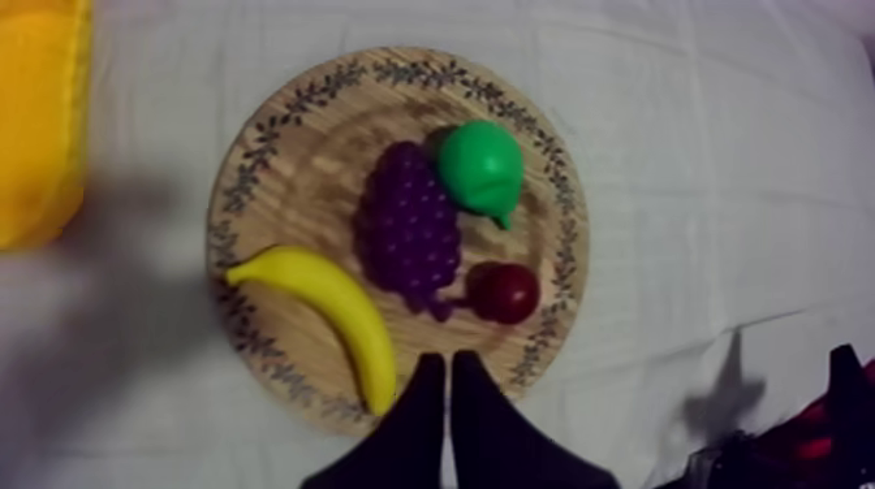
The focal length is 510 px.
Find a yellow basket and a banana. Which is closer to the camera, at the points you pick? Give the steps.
Yellow basket: pixel (43, 24), depth ≈ 29.8 cm
Banana: pixel (287, 267), depth ≈ 34.7 cm
Comparison: 29.8 < 34.7
Closer: yellow basket
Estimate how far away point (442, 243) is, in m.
0.371
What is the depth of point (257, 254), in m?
0.364
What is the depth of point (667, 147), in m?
0.515
